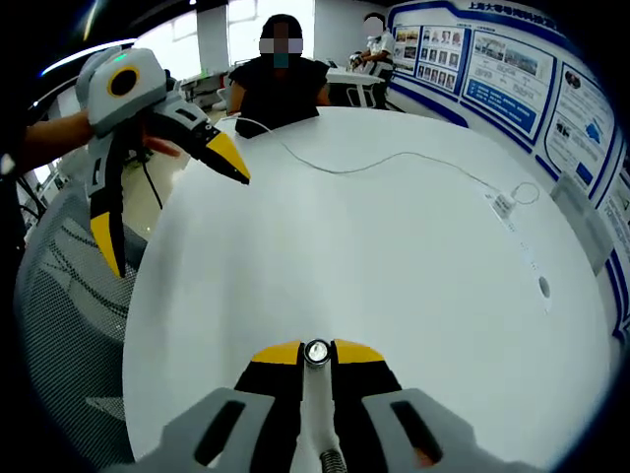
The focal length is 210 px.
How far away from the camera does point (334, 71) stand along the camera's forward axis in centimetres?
170.3

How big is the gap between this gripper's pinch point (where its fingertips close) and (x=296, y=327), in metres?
0.050

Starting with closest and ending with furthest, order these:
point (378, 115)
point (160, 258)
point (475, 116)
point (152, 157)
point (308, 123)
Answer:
point (160, 258) → point (308, 123) → point (378, 115) → point (475, 116) → point (152, 157)

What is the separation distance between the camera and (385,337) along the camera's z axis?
6.42 inches

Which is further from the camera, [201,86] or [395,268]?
[201,86]

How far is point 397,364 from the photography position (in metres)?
0.147

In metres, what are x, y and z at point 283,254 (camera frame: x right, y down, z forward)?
(-0.037, 0.012, 0.216)

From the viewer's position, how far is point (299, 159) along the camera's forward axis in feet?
1.111

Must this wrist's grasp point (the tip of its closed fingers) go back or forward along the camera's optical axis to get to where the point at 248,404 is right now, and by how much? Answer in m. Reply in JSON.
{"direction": "back", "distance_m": 0.078}

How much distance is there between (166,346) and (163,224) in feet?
0.591

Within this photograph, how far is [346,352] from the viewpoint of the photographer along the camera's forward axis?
92 millimetres

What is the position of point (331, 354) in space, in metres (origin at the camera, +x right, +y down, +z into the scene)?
(0.007, 0.063, 0.106)

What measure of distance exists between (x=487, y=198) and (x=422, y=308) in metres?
0.307

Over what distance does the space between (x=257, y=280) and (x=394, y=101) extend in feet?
14.738

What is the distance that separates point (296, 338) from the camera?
0.534ft

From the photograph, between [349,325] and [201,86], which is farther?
[201,86]

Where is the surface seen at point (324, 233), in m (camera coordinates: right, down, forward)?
(0.006, -0.012, 0.235)

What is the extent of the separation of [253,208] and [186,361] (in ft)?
0.651

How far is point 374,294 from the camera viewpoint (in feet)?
0.622

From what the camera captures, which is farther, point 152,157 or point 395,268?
point 152,157

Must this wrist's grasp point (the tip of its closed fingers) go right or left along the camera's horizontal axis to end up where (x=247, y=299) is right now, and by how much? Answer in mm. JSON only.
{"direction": "left", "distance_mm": 71}

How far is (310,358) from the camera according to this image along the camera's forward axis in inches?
4.08

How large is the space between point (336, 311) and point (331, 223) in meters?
0.108

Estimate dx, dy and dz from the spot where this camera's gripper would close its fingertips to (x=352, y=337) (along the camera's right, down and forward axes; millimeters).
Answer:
(25, 19, 38)

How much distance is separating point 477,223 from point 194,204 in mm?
440

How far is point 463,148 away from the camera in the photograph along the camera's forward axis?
0.456 m

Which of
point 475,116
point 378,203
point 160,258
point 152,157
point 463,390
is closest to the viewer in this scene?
point 463,390
